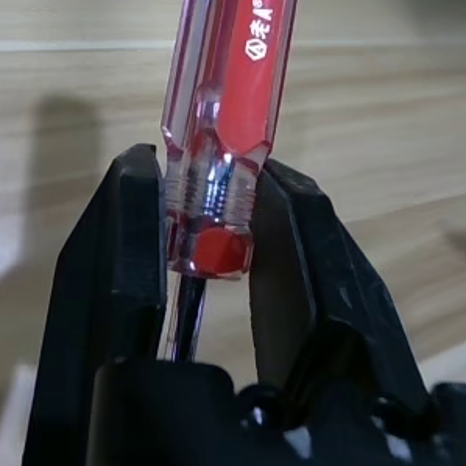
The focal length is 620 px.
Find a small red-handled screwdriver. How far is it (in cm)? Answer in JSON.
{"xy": [233, 39], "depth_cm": 10.9}
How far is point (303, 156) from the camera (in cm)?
23.1
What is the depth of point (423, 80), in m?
0.276
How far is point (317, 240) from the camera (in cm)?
9.3
